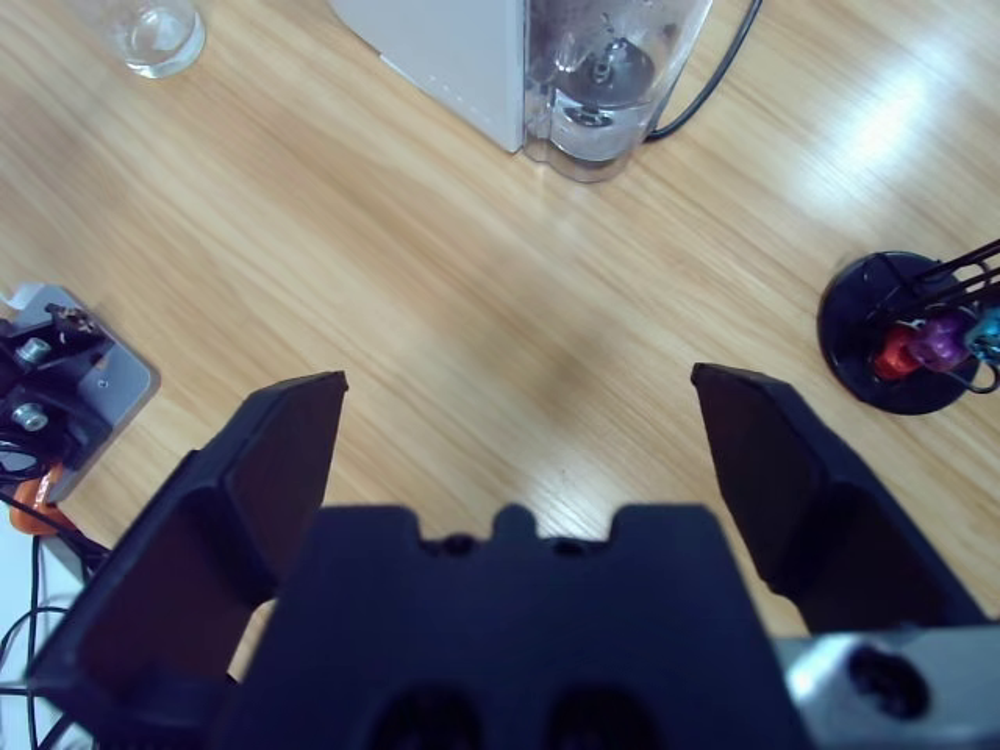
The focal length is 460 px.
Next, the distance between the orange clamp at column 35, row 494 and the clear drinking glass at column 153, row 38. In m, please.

0.336m.

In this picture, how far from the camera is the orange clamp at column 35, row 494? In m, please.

0.281m.

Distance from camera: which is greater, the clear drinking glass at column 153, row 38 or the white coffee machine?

The clear drinking glass.

